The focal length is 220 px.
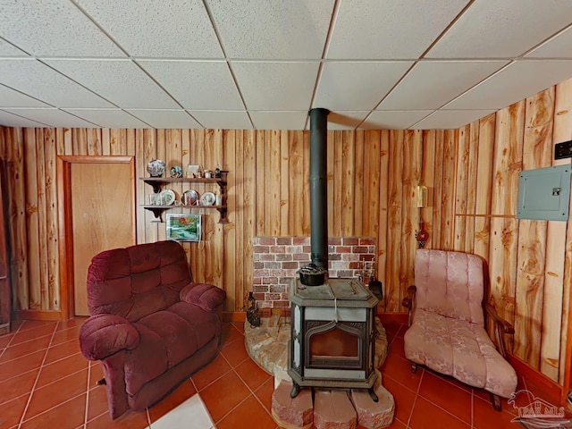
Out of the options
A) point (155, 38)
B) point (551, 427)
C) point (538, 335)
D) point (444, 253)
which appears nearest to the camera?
point (155, 38)

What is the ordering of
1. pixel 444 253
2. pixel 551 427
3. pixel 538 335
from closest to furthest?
1. pixel 551 427
2. pixel 538 335
3. pixel 444 253

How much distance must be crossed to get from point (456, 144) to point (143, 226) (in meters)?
3.90

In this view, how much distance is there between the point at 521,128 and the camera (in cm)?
192

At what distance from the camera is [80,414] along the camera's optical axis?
1.54 metres

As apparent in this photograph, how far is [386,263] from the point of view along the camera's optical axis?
2.69 metres

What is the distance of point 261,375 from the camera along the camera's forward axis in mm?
1888

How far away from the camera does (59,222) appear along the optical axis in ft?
8.80

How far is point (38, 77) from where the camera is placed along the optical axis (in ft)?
5.10

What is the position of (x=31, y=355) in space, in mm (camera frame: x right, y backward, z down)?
(-2473, -2113, 1369)

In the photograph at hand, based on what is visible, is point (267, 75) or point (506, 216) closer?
point (267, 75)

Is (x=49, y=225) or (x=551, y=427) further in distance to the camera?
(x=49, y=225)

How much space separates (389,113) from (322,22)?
53.4 inches

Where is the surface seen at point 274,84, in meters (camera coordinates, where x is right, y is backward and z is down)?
(-0.08, -1.63, -0.98)

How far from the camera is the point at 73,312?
9.16 ft

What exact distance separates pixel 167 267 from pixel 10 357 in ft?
5.20

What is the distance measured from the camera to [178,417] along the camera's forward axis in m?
1.52

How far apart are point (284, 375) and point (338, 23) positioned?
7.99 feet

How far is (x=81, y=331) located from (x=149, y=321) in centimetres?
46

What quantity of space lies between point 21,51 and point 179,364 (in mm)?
2351

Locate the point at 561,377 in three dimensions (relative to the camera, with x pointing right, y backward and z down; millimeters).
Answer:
(2077, -1637, 1228)

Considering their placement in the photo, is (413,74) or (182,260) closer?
(413,74)

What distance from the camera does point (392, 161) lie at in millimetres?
2648
